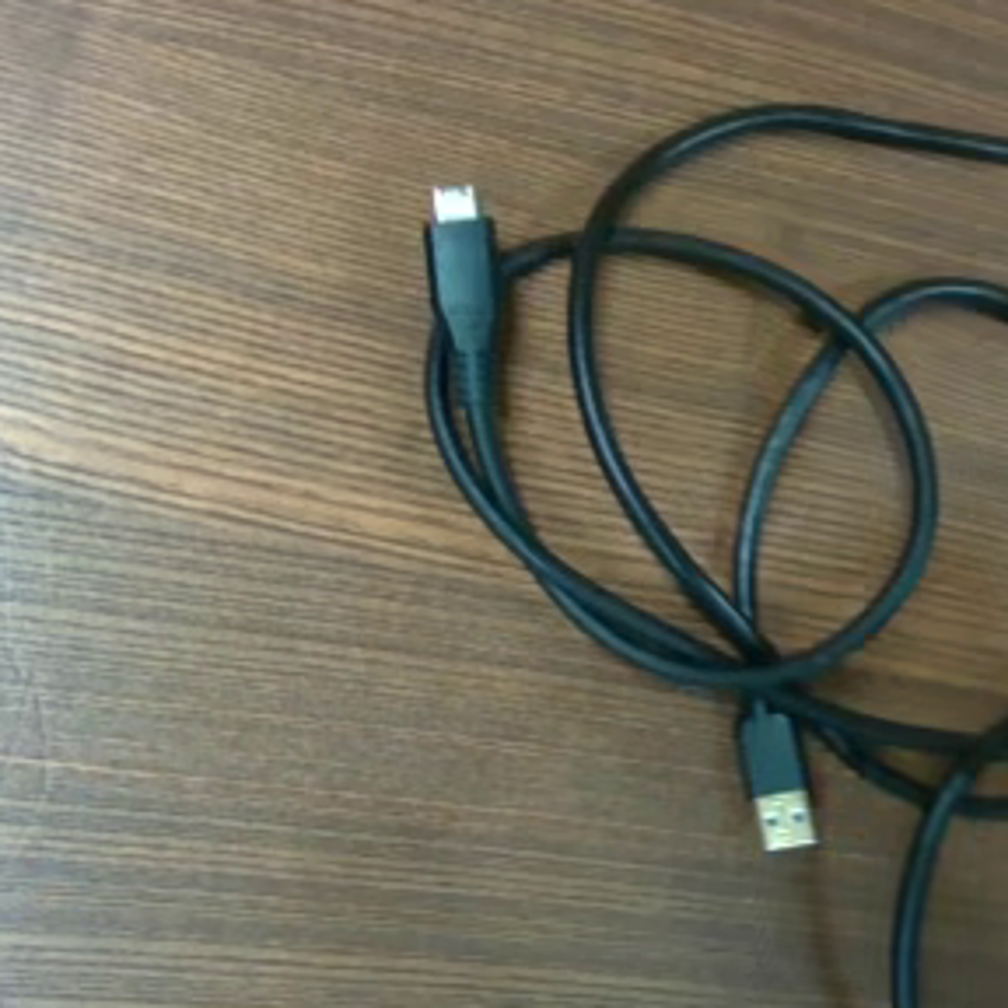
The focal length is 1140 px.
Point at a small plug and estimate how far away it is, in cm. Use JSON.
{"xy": [775, 761], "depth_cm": 25.9}
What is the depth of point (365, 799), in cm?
24.6
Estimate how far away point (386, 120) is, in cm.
25.3
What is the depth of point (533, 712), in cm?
25.5
